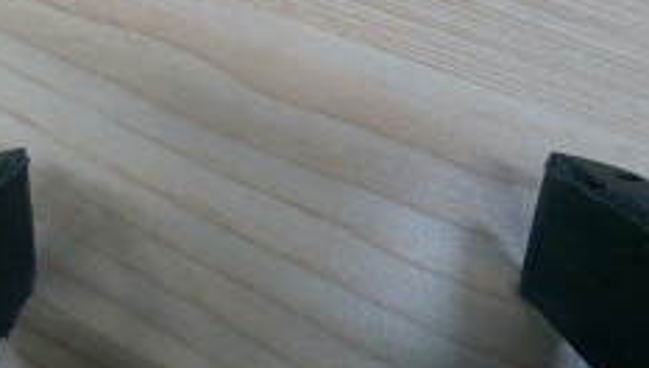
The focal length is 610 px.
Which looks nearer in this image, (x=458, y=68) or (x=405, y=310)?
(x=405, y=310)

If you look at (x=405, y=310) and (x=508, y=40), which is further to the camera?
(x=508, y=40)

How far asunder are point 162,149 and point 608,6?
3.96 inches

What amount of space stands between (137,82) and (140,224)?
3.0 centimetres

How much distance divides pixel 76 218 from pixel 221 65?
42mm

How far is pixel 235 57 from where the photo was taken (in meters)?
0.121

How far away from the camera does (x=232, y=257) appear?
0.341 feet

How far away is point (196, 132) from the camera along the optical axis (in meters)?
0.113

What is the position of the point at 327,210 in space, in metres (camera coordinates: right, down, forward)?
(0.000, 0.005, 0.111)

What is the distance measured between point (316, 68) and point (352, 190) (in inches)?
1.08

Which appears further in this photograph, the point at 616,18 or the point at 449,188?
the point at 616,18

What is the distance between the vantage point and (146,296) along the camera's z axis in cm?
9.9

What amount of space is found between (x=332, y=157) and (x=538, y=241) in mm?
39

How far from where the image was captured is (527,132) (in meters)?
0.124

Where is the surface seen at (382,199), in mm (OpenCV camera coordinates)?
(10, 3, 113)

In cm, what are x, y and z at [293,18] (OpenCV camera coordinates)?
(-0.7, -3.5, 12.8)

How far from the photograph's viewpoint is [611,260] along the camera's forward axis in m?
0.079

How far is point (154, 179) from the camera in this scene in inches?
4.23

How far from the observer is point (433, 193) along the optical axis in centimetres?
11.5

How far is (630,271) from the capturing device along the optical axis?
0.077 metres

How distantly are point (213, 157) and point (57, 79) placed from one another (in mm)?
36
